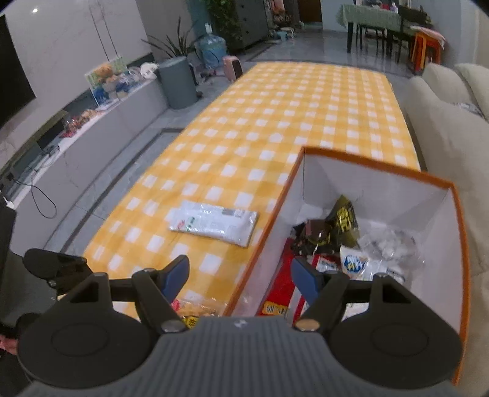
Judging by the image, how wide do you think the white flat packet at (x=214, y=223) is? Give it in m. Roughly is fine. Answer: 0.05 m
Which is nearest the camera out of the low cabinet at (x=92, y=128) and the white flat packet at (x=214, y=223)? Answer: the white flat packet
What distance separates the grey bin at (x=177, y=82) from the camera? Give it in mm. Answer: 1505 mm
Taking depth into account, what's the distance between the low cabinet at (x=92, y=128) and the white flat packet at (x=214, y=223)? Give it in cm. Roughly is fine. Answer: 126 cm
